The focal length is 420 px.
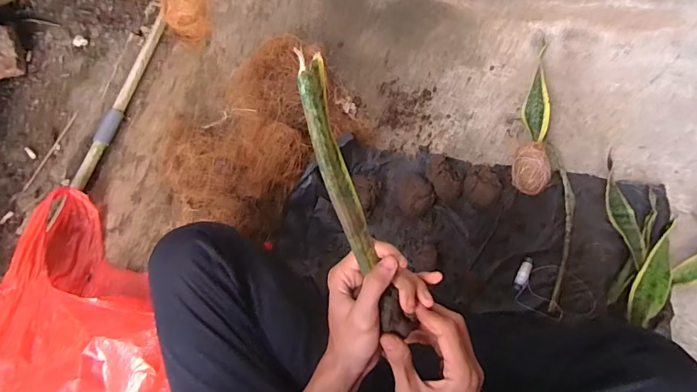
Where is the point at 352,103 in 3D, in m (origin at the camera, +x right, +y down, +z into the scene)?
(0.008, -0.184, 0.841)

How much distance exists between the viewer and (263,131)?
28.23 inches

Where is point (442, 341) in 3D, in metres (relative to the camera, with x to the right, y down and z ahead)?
(0.076, 0.118, 0.345)

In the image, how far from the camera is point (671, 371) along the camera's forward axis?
472 millimetres

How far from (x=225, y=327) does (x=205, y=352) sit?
35 millimetres

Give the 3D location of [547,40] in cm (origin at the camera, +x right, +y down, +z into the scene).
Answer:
(41.6, -32.4, 88.2)

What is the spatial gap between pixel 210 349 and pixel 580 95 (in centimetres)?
80.0

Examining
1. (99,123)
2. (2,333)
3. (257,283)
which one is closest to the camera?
(257,283)

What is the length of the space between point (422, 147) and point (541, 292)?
327 mm

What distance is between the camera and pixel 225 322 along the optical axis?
0.51 m

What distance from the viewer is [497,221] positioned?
730mm

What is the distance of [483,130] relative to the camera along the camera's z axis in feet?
2.69

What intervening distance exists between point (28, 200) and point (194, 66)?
415 millimetres

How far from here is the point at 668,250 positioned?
2.344 ft

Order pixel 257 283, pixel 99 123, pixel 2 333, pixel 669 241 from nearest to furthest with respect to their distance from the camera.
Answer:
pixel 257 283, pixel 2 333, pixel 669 241, pixel 99 123

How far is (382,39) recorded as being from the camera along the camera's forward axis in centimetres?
90.3

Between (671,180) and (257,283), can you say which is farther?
(671,180)

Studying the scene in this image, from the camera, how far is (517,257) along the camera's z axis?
2.347 ft

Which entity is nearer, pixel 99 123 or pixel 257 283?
pixel 257 283

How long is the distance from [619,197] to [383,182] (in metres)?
0.42

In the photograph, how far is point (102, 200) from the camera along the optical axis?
0.80m

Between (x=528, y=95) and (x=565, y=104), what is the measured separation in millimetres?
75

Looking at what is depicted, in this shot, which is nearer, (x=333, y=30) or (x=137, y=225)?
(x=137, y=225)
